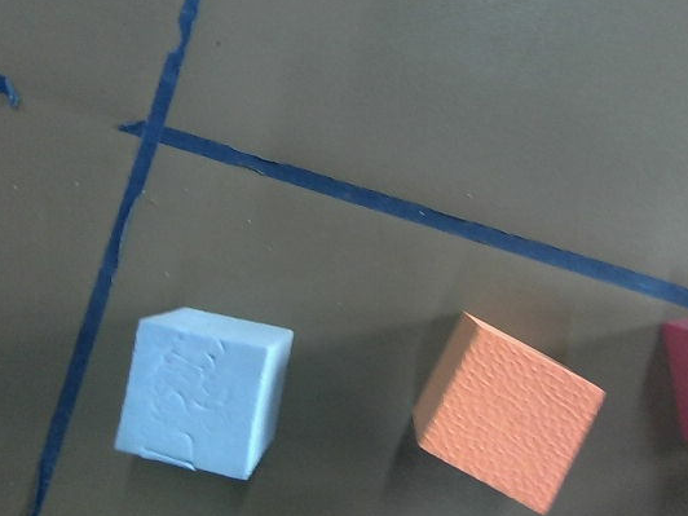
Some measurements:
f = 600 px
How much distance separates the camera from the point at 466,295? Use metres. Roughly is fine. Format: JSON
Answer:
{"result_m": 0.31}
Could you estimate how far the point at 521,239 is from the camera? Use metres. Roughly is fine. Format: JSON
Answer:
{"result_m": 0.31}
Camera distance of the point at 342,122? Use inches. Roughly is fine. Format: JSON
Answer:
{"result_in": 13}
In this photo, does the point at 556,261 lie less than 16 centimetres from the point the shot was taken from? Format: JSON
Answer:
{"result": false}
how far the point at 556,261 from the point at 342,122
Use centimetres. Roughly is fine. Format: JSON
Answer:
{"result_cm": 14}
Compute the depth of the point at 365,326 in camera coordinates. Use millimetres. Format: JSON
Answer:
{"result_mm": 319}
